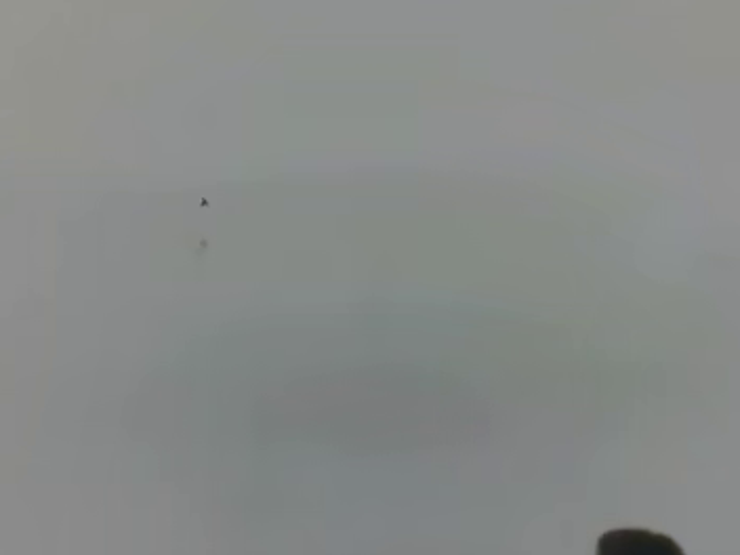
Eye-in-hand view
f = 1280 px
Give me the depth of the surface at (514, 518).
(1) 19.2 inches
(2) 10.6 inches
(1)
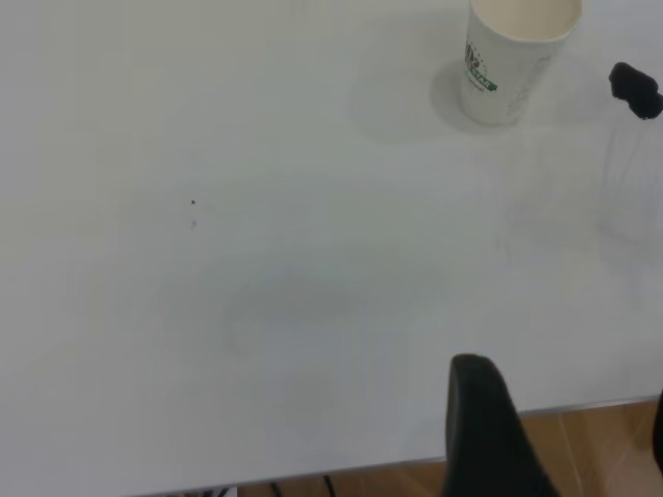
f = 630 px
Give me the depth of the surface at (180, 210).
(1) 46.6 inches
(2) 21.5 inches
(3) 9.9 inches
(2)
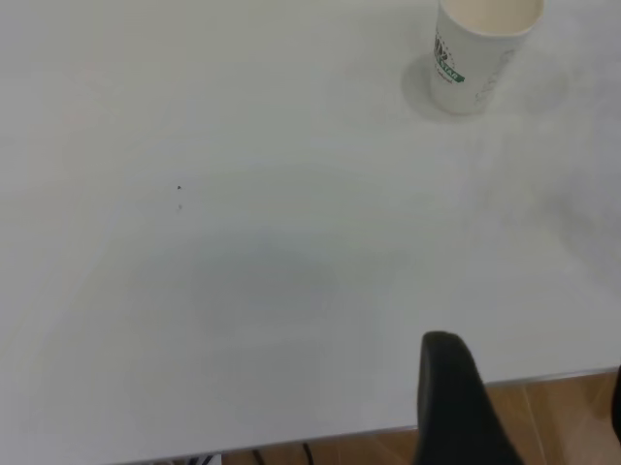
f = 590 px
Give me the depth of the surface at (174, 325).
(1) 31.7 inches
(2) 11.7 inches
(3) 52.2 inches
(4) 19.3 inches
(4)
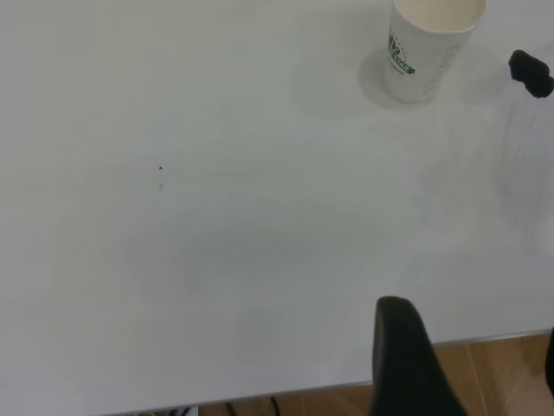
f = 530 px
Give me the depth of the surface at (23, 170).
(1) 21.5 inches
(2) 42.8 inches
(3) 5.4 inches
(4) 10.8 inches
(1)
